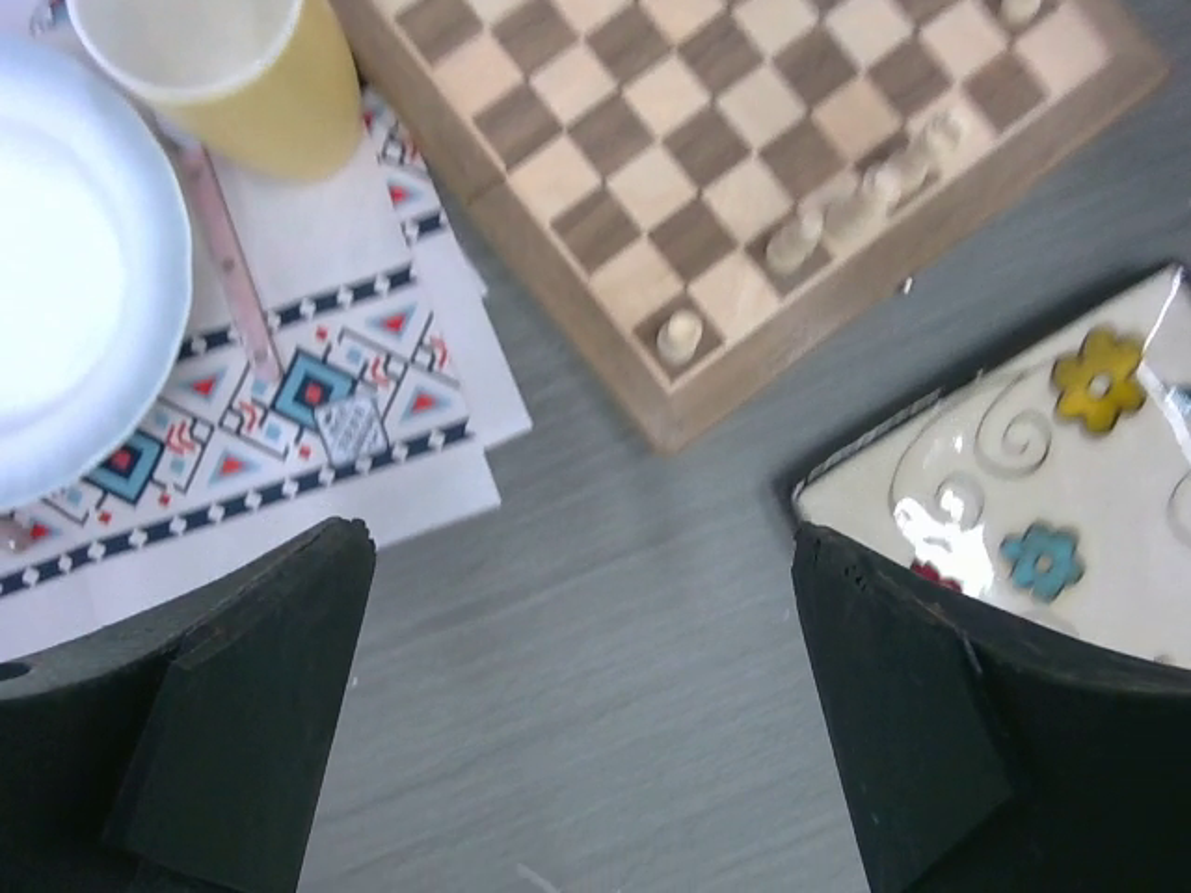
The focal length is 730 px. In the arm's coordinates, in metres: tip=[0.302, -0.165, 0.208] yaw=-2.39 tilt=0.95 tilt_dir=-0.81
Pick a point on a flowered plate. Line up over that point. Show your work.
Flowered plate: pixel (1031, 488)
Going straight down, the gripper lands at: (588, 521)
Offset right in the image ≈ 0.203 m
Offset up in the image ≈ 0.016 m
Image right, in the arm's axes = (cos(yaw), sin(yaw)) = (cos(-2.39), sin(-2.39)) = (-0.731, -0.683)
Image up, in the arm's axes = (-sin(yaw), cos(yaw)) = (0.683, -0.731)
Move = offset right * image right + offset up * image up = 0.203 * (-0.731, -0.683) + 0.016 * (0.683, -0.731) = (-0.137, -0.150) m
Target = tip + move = (0.302, -0.165) + (-0.137, -0.150) = (0.165, -0.315) m
Distance to move = sqrt((-0.137)^2 + (-0.150)^2) = 0.203 m
Lined up before moving (within 0.02 m)? 0.203 >= 0.02, so no
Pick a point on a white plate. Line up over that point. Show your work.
White plate: pixel (93, 205)
Going straight down, the gripper lands at: (588, 521)
Offset right in the image ≈ -0.223 m
Offset up in the image ≈ 0.141 m
Image right, in the arm's axes = (cos(yaw), sin(yaw)) = (cos(-2.39), sin(-2.39)) = (-0.731, -0.683)
Image up, in the arm's axes = (-sin(yaw), cos(yaw)) = (0.683, -0.731)
Move = offset right * image right + offset up * image up = -0.223 * (-0.731, -0.683) + 0.141 * (0.683, -0.731) = (0.259, 0.049) m
Target = tip + move = (0.302, -0.165) + (0.259, 0.049) = (0.561, -0.116) m
Distance to move = sqrt(0.259^2 + 0.049^2) = 0.264 m
Lined up before moving (within 0.02 m)? 0.264 >= 0.02, so no
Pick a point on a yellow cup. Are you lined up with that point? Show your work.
Yellow cup: pixel (254, 75)
Going straight down, the gripper lands at: (588, 521)
Offset right in the image ≈ -0.113 m
Offset up in the image ≈ 0.152 m
Image right, in the arm's axes = (cos(yaw), sin(yaw)) = (cos(-2.39), sin(-2.39)) = (-0.731, -0.683)
Image up, in the arm's axes = (-sin(yaw), cos(yaw)) = (0.683, -0.731)
Move = offset right * image right + offset up * image up = -0.113 * (-0.731, -0.683) + 0.152 * (0.683, -0.731) = (0.186, -0.034) m
Target = tip + move = (0.302, -0.165) + (0.186, -0.034) = (0.488, -0.199) m
Distance to move = sqrt(0.186^2 + (-0.034)^2) = 0.189 m
Lined up (within 0.02 m)? 0.189 >= 0.02, so no
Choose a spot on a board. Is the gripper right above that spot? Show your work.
Board: pixel (629, 144)
Going straight down, the gripper lands at: (588, 521)
Offset right in the image ≈ 0.018 m
Offset up in the image ≈ 0.167 m
Image right, in the arm's axes = (cos(yaw), sin(yaw)) = (cos(-2.39), sin(-2.39)) = (-0.731, -0.683)
Image up, in the arm's axes = (-sin(yaw), cos(yaw)) = (0.683, -0.731)
Move = offset right * image right + offset up * image up = 0.018 * (-0.731, -0.683) + 0.167 * (0.683, -0.731) = (0.101, -0.134) m
Target = tip + move = (0.302, -0.165) + (0.101, -0.134) = (0.403, -0.299) m
Distance to move = sqrt(0.101^2 + (-0.134)^2) = 0.168 m
Lined up (within 0.02 m)? 0.168 >= 0.02, so no
